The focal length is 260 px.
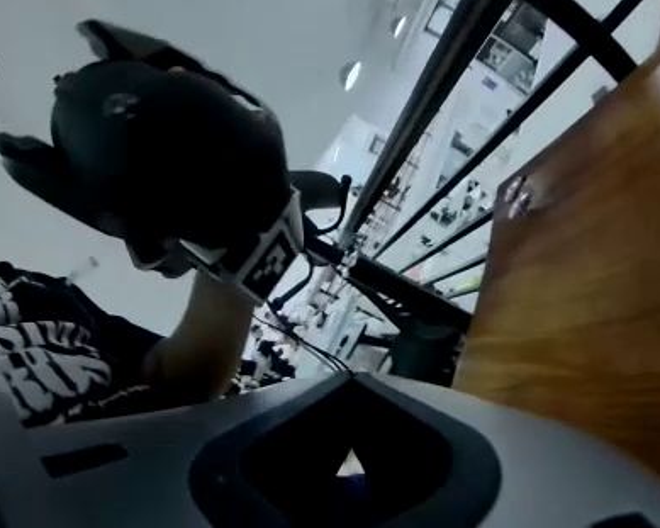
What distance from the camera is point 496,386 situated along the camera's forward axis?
292 mm

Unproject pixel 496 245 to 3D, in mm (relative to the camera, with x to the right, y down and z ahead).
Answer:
(321, -34, 438)

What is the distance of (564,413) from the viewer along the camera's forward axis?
18.0cm

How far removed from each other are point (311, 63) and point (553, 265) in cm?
534.1

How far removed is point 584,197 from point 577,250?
0.281 ft

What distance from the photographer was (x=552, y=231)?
0.997 feet

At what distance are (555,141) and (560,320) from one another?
1.177ft

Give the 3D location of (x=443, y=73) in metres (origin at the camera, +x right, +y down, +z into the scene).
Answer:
(0.227, -0.389, 0.416)

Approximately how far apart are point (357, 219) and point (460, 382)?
2.729ft

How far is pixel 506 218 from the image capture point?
439 millimetres

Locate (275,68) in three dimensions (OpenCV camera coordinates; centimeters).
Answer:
(-93.9, -314.3, 351.0)

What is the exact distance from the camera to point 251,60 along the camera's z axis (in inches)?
120.37

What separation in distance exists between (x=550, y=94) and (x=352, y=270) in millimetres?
545

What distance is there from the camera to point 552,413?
19.3 centimetres

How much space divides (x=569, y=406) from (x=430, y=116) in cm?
61.6

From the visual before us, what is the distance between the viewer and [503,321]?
0.338 m

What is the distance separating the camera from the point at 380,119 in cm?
607.6

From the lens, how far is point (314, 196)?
48.1 centimetres
